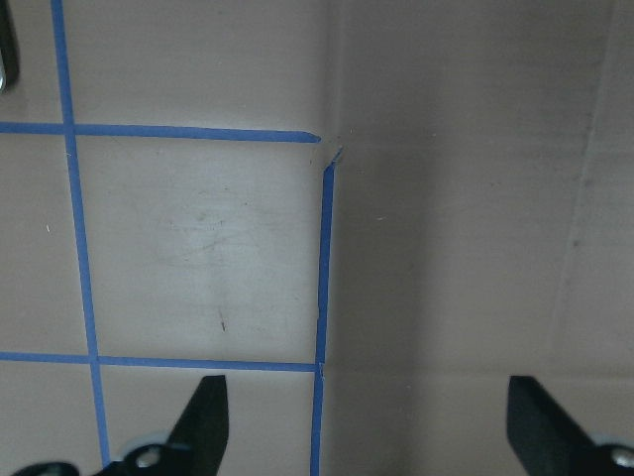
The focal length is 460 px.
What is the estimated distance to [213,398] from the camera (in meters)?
0.12

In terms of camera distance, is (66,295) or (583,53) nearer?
(583,53)

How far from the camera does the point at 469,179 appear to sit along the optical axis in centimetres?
43.1

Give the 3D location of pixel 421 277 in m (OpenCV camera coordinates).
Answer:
(0.096, 0.040, 0.460)

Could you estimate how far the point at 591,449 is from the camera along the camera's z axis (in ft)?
0.32

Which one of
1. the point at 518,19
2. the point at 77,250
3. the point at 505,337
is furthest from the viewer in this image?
the point at 505,337

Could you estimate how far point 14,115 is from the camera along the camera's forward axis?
1.349 ft

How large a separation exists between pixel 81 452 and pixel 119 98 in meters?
0.40

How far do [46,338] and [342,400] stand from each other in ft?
1.04

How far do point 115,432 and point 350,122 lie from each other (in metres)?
0.42

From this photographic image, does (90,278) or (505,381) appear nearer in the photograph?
(90,278)

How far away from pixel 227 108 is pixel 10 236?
0.25 meters

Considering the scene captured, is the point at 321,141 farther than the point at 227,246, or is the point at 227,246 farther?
the point at 227,246

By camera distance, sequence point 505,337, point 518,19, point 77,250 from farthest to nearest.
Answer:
1. point 505,337
2. point 77,250
3. point 518,19

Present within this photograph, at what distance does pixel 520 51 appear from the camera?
0.40 meters

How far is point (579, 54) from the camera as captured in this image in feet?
1.30

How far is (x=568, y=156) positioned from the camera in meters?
0.42

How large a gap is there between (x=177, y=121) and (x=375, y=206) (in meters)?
0.20

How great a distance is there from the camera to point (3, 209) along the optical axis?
43.7 cm

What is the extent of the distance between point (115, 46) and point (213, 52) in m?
0.08

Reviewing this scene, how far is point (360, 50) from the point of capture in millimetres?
397

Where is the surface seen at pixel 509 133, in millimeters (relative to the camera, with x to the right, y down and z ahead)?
(166, -93, 417)

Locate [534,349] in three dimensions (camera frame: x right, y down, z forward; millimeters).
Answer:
(219, 118, 485)
